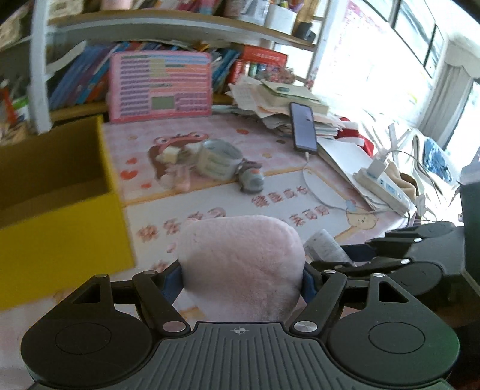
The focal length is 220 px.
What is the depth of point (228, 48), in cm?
71.1
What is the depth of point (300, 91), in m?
0.67
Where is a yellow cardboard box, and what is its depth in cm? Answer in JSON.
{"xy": [64, 229], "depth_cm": 15.9}
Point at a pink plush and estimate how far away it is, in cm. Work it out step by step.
Position in the image: (242, 265)
Edge pixels: (182, 271), (303, 266)
Size in the image = sqrt((303 - 182)**2 + (271 - 266)**2) = 121 px
True size ~ 6.8 cm
Depth = focal length * true size / size in the image = 220 * 6.8 / 121 = 12.4 cm
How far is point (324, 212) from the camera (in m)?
0.42
